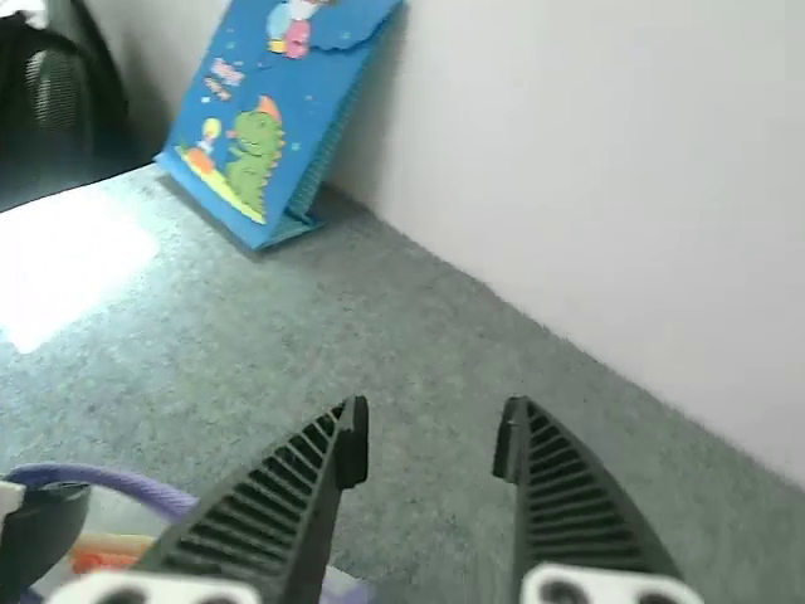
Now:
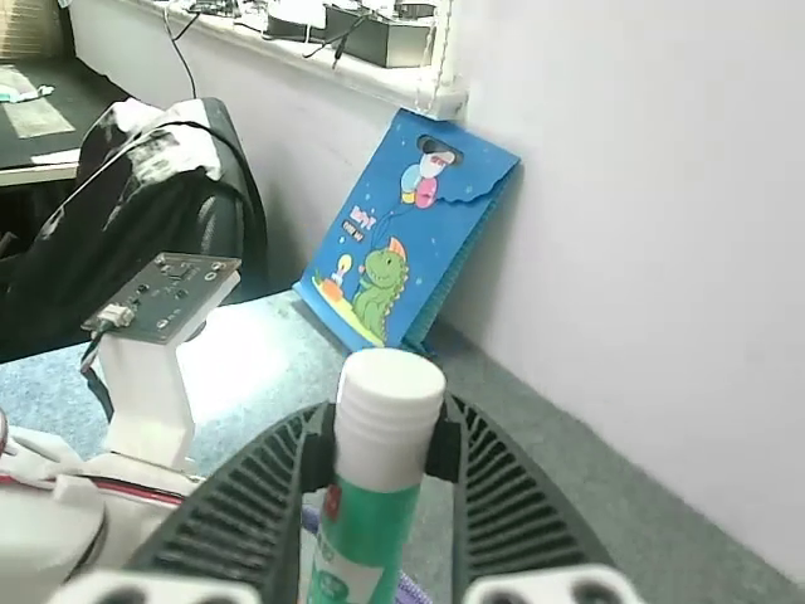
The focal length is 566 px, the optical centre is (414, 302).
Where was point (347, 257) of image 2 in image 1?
[213, 121]
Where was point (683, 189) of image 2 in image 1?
[575, 29]
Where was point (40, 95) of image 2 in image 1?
out of view
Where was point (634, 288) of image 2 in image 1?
[525, 146]
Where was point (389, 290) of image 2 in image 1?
[264, 157]
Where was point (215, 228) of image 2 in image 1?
[51, 92]
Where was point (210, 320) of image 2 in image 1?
[56, 206]
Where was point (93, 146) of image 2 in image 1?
out of view
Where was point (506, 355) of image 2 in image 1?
[400, 224]
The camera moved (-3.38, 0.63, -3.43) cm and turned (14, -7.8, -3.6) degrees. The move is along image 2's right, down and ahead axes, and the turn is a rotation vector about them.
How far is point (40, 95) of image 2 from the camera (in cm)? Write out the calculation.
Match in image 1: out of view, so can't triangulate
Depth by eye ≈ 123.6 cm
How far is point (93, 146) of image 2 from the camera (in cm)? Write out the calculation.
Match in image 1: out of view, so can't triangulate
Depth by eye ≈ 76.3 cm
